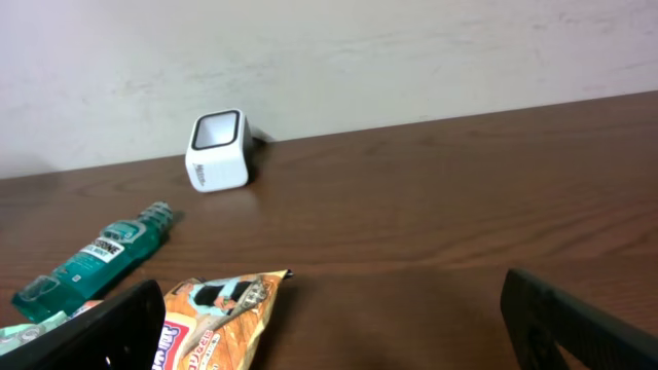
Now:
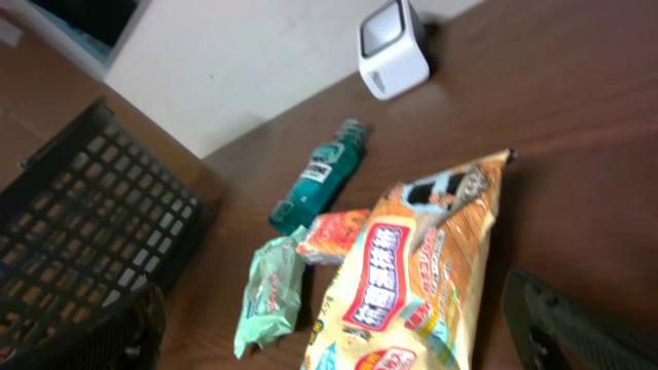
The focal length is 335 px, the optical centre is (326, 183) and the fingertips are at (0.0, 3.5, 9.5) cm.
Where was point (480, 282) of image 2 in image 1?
out of view
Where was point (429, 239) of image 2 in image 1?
[203, 342]
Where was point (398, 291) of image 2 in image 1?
out of view
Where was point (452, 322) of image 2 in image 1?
out of view
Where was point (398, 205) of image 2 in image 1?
[184, 302]
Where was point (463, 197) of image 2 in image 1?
[243, 305]
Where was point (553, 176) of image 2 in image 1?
[316, 295]
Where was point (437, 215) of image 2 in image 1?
[217, 318]
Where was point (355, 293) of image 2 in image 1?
out of view
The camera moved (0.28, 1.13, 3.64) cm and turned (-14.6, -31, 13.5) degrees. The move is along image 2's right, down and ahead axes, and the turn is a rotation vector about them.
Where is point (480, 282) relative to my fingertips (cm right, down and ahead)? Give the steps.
Match in image 1: out of view, so can't triangulate
Estimated depth ≈ 20.1 cm
Right of the camera ≈ 9.4 cm
Down from the camera ≈ 6.0 cm
Offset = (right, down, depth) − fingertips = (9.4, 6.0, 20.1) − (0.0, 3.5, 9.5) = (9.4, 2.5, 10.6) cm
Would closing now pinch that exact spot? no
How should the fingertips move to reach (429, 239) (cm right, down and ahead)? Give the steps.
Match in image 1: (203, 342)
Lens distortion: small, but the point shifts too little to triangulate reliably
Estimated depth ≈ 21.8 cm
Right of the camera = (x − centre x) × depth ÷ focal length = (429 − 326) × 21.8 ÷ 335 = 6.7 cm
Down from the camera = (y − centre y) × depth ÷ focal length = (239 − 183) × 21.8 ÷ 335 = 3.6 cm
Offset = (right, down, depth) − fingertips = (6.7, 3.6, 21.8) − (0.0, 3.5, 9.5) = (6.7, 0.1, 12.3) cm
Would closing now pinch that exact spot? no
